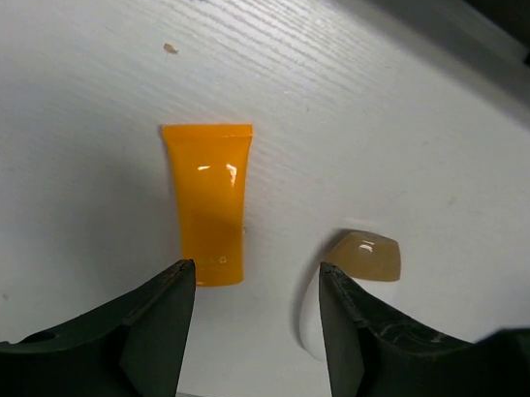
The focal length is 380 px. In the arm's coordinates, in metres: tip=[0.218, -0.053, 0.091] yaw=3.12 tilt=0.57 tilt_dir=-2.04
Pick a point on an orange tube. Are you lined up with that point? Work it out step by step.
Orange tube: pixel (209, 198)
Where the gripper would land: (227, 214)
Error right in the picture ≈ -0.009 m
Error up in the picture ≈ 0.009 m
Picture right, in the arm's axes = (cos(yaw), sin(yaw)) = (cos(3.12), sin(3.12)) = (-1.000, 0.022)
Picture up, in the arm's axes = (-sin(yaw), cos(yaw)) = (-0.022, -1.000)
Move = error right × picture right + error up × picture up = -0.009 × (-1.000, 0.022) + 0.009 × (-0.022, -1.000) = (0.009, -0.009) m
New position = tip + move = (0.218, -0.053) + (0.009, -0.009) = (0.227, -0.062) m
Distance to move = √(0.009² + (-0.009)²) = 0.013 m
Lined up (within 0.02 m)? 0.013 < 0.02, so yes
